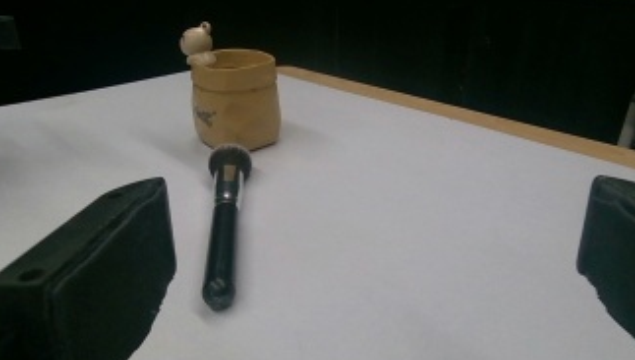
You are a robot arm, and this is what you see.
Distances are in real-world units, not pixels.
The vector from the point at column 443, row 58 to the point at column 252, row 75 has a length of one hundred thirty-one centimetres.
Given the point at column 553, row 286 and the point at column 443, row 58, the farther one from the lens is the point at column 443, row 58.
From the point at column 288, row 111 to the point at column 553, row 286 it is thirty-three centimetres.
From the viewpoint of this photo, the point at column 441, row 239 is twenty-seven centimetres away.
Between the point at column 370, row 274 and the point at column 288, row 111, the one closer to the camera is the point at column 370, row 274.
